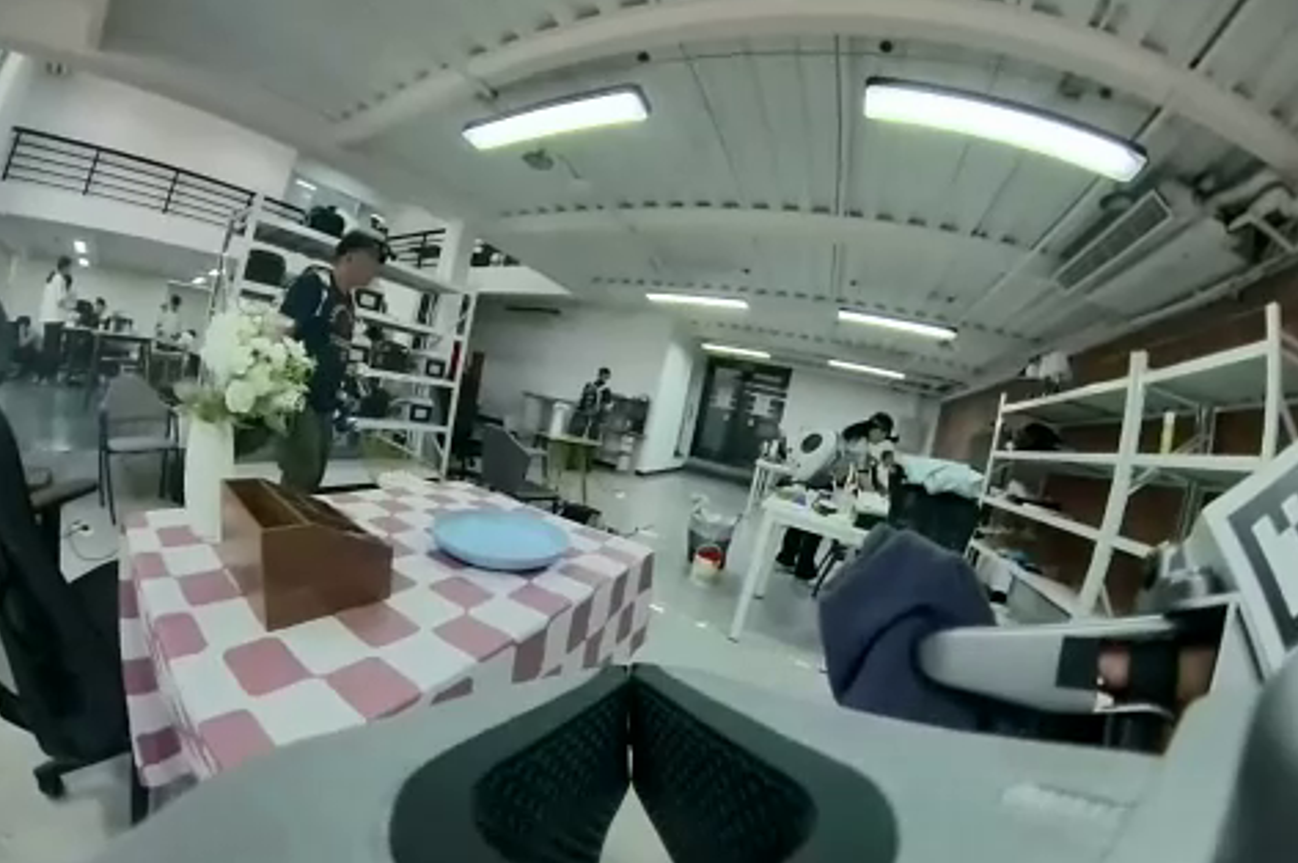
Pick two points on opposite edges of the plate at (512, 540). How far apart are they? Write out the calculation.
Real size ~ 23.9 cm
Edge pixels: (435, 540), (567, 540)
Size in pixels = 567 - 435 = 132 px
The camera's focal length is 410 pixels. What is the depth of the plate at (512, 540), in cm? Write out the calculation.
Distance from the camera = focal length * real size / size in pixels = 410 * 23.9 / 132 = 74.2 cm
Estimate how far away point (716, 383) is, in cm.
563.8
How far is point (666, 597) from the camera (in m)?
2.522
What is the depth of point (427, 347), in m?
3.645
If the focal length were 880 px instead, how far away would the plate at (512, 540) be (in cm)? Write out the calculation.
Distance from the camera = focal length * real size / size in pixels = 880 * 23.9 / 132 = 159.3 cm
